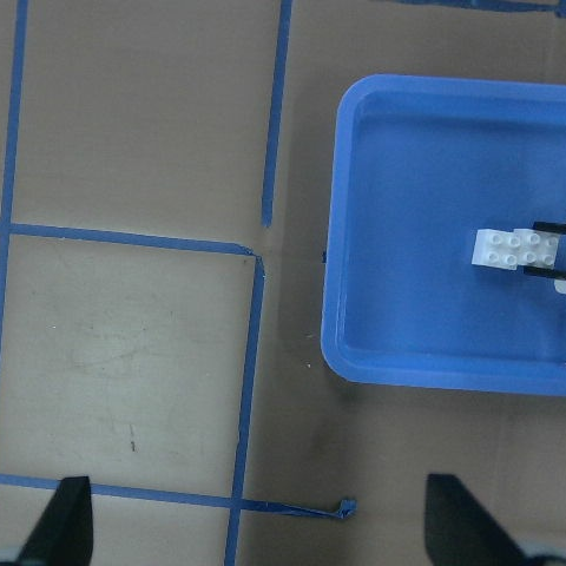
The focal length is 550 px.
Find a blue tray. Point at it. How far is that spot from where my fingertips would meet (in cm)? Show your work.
Where the fingertips would meet: at (261, 480), depth ≈ 16.0 cm
Blue tray: at (442, 159), depth ≈ 49.3 cm
Forward = object depth - fingertip depth = 49.3 - 16.0 = 33.3 cm
Right of the fingertips ≈ 18.9 cm
Down from the fingertips ≈ -16.9 cm
Total distance = sqrt(forward^2 + right^2 + down^2) = sqrt(33.3^2 + 18.9^2 + (-16.9)^2) = 41.9 cm
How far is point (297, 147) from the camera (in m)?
0.498
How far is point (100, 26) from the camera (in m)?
0.500
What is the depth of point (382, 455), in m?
0.508
